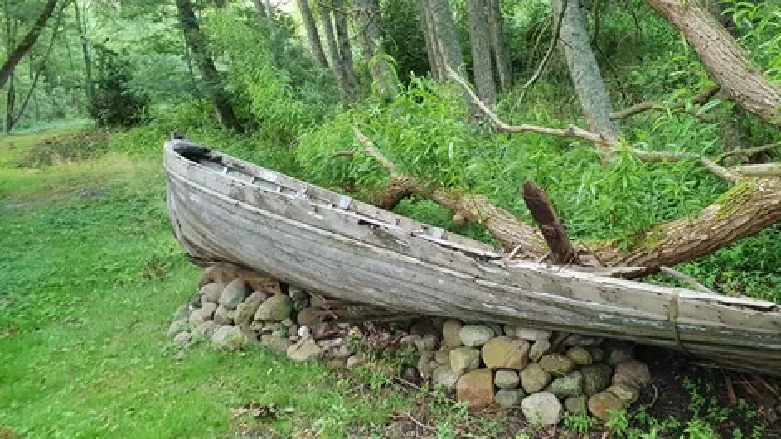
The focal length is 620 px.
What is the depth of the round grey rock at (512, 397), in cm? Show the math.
Endpoints: (494, 397), (525, 395)
Actual span ≈ 18.7 cm
Span in pixels = √((525 − 494)² + (397 − 395)²) = 31 px
Depth = focal length × actual span ÷ span in pixels = 620 × 18.7 ÷ 31 = 374.0 cm
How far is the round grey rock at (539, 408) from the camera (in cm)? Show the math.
Endpoints: (520, 408), (563, 408)
Actual span ≈ 24.0 cm
Span in pixels = 563 − 520 = 43 px
Depth = focal length × actual span ÷ span in pixels = 620 × 24.0 ÷ 43 = 346.0 cm
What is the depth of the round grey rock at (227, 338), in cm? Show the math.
Endpoints: (209, 338), (246, 338)
Actual span ≈ 28.8 cm
Span in pixels = 246 − 209 = 37 px
Depth = focal length × actual span ÷ span in pixels = 620 × 28.8 ÷ 37 = 482.6 cm
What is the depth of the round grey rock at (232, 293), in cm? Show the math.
Endpoints: (244, 281), (222, 306)
Actual span ≈ 27.5 cm
Span in pixels = √((244 − 222)² + (306 − 281)²) = 33 px
Depth = focal length × actual span ÷ span in pixels = 620 × 27.5 ÷ 33 = 516.7 cm
